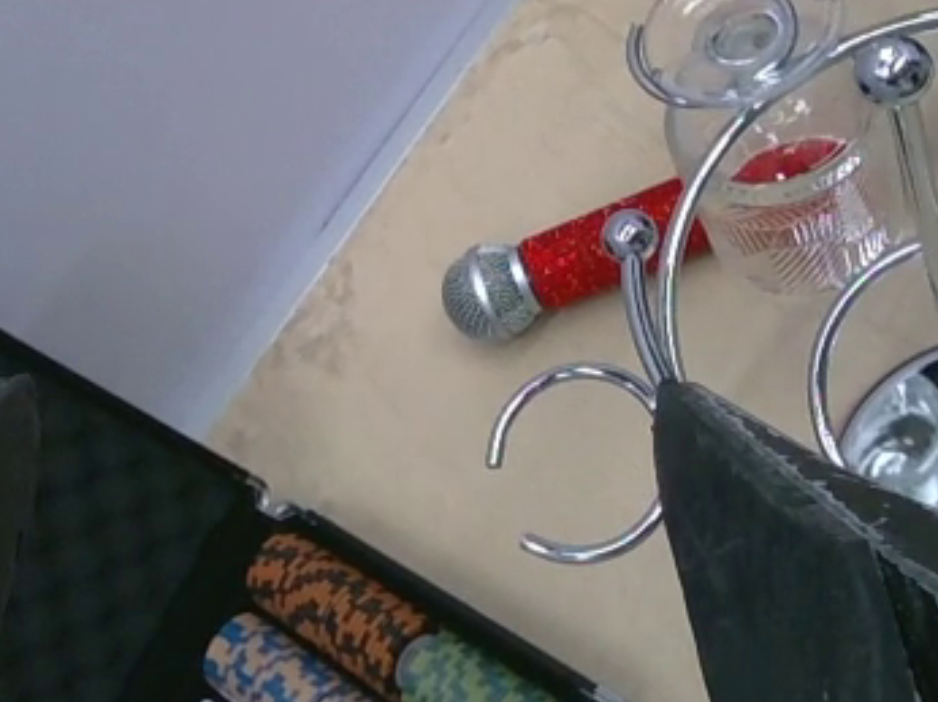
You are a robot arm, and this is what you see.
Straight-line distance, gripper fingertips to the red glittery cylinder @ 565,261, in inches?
15.4 inches.

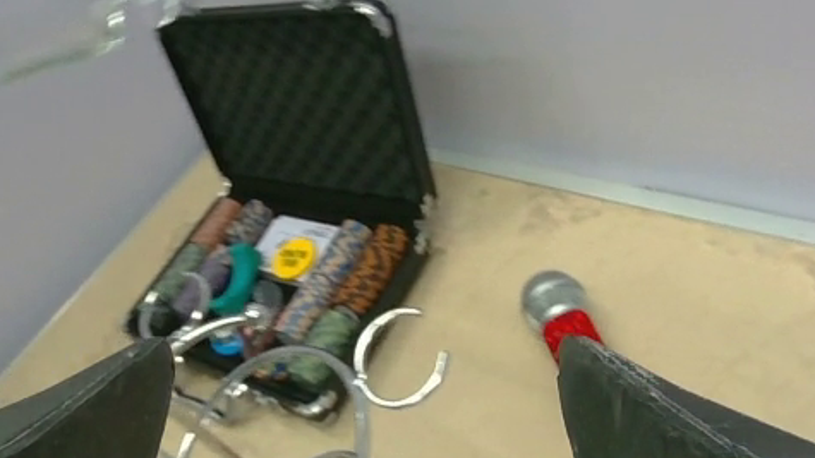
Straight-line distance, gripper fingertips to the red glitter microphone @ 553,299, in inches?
15.7 inches.

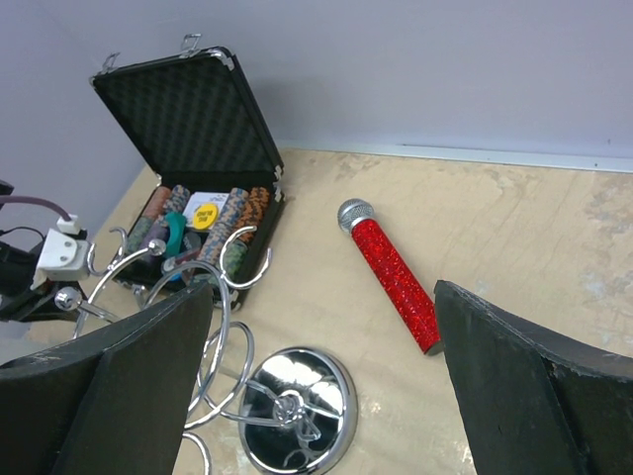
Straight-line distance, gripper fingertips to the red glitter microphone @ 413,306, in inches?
11.8 inches.

